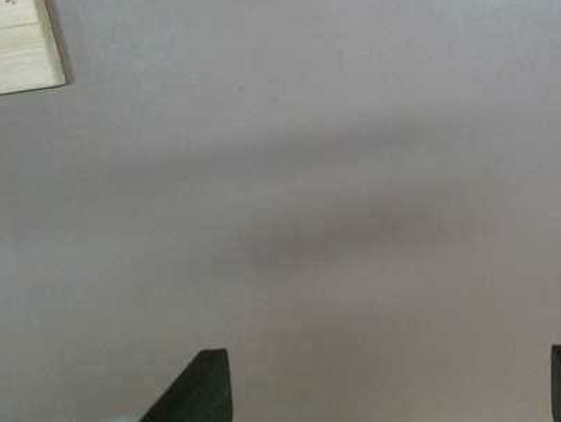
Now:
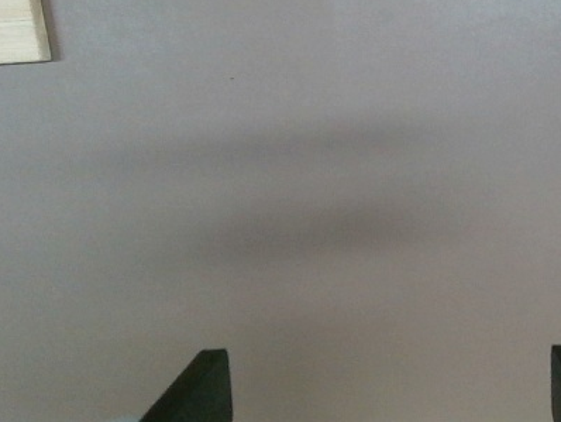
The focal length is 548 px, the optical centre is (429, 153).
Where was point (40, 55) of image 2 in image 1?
[54, 80]
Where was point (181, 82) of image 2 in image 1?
[191, 95]
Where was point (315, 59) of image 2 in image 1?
[321, 63]
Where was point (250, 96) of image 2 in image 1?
[260, 104]
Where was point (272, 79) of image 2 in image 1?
[281, 86]
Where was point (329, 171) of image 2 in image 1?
[343, 173]
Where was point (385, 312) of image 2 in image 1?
[410, 311]
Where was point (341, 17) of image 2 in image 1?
[344, 18]
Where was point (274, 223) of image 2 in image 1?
[293, 229]
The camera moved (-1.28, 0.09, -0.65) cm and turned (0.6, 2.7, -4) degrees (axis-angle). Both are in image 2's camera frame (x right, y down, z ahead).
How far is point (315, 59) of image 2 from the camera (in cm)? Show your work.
In image 1: (321, 63)
Lens distortion: small
Corrected for the turn = (321, 63) rotated by (-0.6, -2.7, 4) degrees = (301, 60)
Disparity in x = 301 - 315 = -14 px
Pixels from centre = 301 - 429 = -128 px
Depth = (focal length * move right - pixels from centre * move ahead) / disparity = (548 * (-1.28) - (-128) * (-0.65)) / (-14) = (-701.44 - 83.2) / (-14) = -784.64 / (-14) = 56.0 cm
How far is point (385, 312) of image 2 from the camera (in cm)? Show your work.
In image 1: (410, 311)
Lens distortion: small
Corrected for the turn = (410, 311) rotated by (-0.6, -2.7, 4) degrees = (373, 315)
Disparity in x = 373 - 385 = -12 px
Pixels from centre = 373 - 429 = -56 px
Depth = (focal length * move right - pixels from centre * move ahead) / disparity = (548 * (-1.28) - (-56) * (-0.65)) / (-12) = (-701.44 - 36.4) / (-12) = -737.84 / (-12) = 61.5 cm
